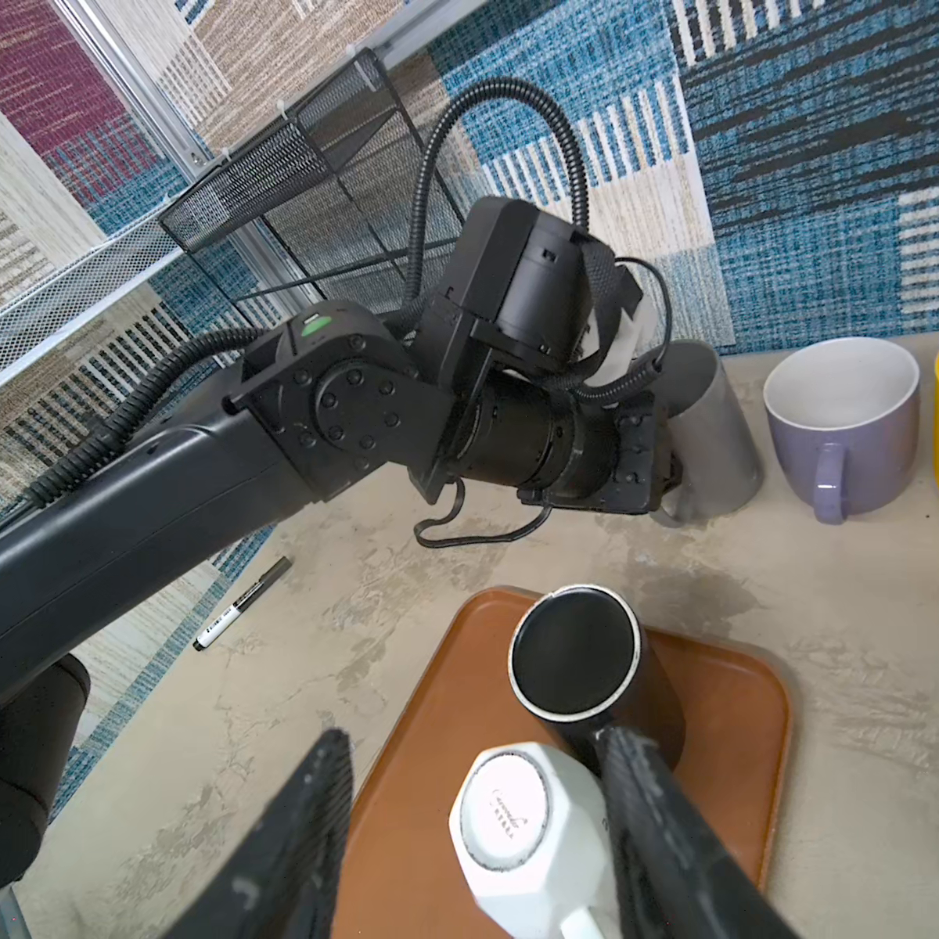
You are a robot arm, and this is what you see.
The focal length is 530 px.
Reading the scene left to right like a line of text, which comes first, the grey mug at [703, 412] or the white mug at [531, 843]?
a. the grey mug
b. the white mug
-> b.
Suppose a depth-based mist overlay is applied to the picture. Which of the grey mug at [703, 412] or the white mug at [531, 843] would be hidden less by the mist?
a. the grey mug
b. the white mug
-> b.
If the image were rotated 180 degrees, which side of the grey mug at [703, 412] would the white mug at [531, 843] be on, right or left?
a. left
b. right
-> b.
